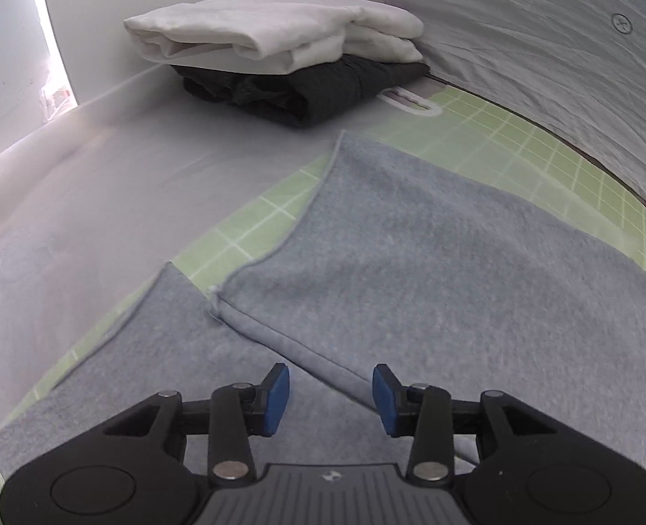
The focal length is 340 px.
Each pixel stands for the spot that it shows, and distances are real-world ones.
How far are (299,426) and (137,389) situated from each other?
102 mm

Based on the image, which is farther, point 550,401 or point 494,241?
point 494,241

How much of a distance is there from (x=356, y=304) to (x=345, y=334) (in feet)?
0.07

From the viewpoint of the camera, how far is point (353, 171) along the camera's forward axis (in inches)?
11.60

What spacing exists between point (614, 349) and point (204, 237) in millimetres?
332

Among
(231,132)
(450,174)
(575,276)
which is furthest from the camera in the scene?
(231,132)

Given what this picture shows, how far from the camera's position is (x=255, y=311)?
0.682 ft

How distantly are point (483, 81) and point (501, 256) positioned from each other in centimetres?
33.6

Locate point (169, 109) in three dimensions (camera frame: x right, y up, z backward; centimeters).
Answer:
(-20.4, 20.9, -39.1)

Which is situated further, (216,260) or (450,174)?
(450,174)

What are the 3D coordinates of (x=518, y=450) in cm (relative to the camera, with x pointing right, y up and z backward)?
(4.4, -4.1, -5.9)

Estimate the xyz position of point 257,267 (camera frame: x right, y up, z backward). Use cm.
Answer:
(-4.4, -0.3, -22.9)

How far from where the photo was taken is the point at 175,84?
15.63 inches

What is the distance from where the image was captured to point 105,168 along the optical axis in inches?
12.44

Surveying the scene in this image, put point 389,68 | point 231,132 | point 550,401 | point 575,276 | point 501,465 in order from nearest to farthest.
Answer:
1. point 501,465
2. point 550,401
3. point 575,276
4. point 231,132
5. point 389,68

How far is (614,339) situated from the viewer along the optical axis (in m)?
0.19

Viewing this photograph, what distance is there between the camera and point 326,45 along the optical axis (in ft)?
0.95

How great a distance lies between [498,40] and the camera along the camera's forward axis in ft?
1.20

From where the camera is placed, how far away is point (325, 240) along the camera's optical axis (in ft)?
0.80

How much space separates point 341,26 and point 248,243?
244mm

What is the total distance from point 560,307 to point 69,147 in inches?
21.51

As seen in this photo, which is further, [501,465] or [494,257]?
[494,257]

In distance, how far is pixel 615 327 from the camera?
19.8 centimetres
